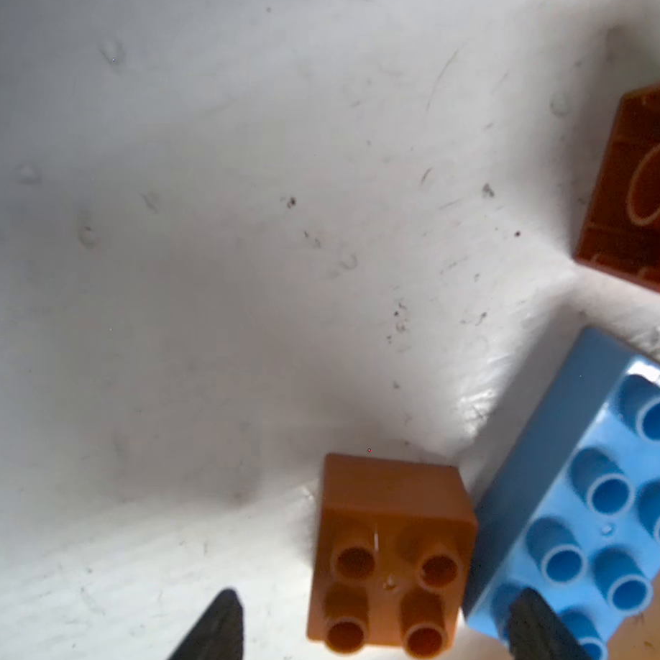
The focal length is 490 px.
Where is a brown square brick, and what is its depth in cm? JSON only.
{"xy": [389, 550], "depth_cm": 9.6}
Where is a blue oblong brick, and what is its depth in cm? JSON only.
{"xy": [613, 484], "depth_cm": 9.5}
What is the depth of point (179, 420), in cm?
10.8
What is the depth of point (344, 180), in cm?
9.6
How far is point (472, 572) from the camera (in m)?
0.107
